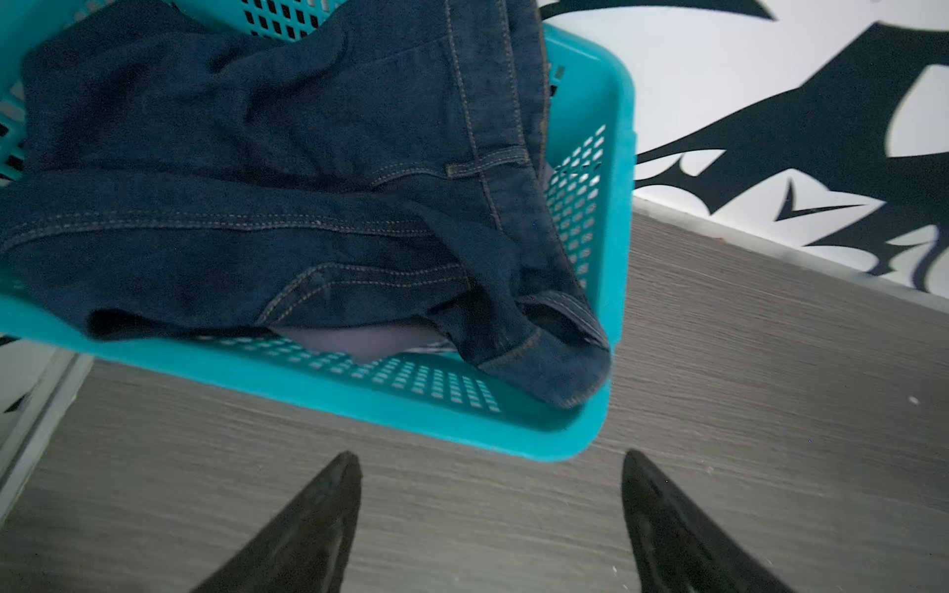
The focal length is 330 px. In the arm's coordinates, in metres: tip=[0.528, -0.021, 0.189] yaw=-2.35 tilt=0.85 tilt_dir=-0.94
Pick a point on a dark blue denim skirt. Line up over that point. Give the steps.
Dark blue denim skirt: pixel (267, 205)
Going straight down, the gripper lands at: (440, 442)
Offset right in the picture ≈ -0.109 m
Offset up in the picture ≈ 0.120 m
Picture right, in the arm's axes = (cos(yaw), sin(yaw)) = (cos(-2.35), sin(-2.35)) = (-0.703, -0.711)
Picture up, in the arm's axes = (-sin(yaw), cos(yaw)) = (0.711, -0.703)
Move = offset right × picture right + offset up × picture up = -0.109 × (-0.703, -0.711) + 0.120 × (0.711, -0.703) = (0.162, -0.007) m
Goal = tip + move = (0.528, -0.021) + (0.162, -0.007) = (0.690, -0.028) m
Distance to move = √(0.162² + (-0.007)²) = 0.162 m
Lined up before moving (within 0.02 m)? 0.162 ≥ 0.02, so no
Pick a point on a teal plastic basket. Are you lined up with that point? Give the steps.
Teal plastic basket: pixel (446, 410)
Going straight down, the gripper lands at: (440, 442)
Offset right in the picture ≈ -0.006 m
Offset up in the picture ≈ 0.018 m
Picture right, in the arm's axes = (cos(yaw), sin(yaw)) = (cos(-2.35), sin(-2.35)) = (-0.703, -0.711)
Picture up, in the arm's axes = (-sin(yaw), cos(yaw)) = (0.711, -0.703)
Move = offset right × picture right + offset up × picture up = -0.006 × (-0.703, -0.711) + 0.018 × (0.711, -0.703) = (0.017, -0.008) m
Goal = tip + move = (0.528, -0.021) + (0.017, -0.008) = (0.545, -0.029) m
Distance to move = √(0.017² + (-0.008)²) = 0.019 m
Lined up (within 0.02 m)? 0.019 < 0.02, so yes
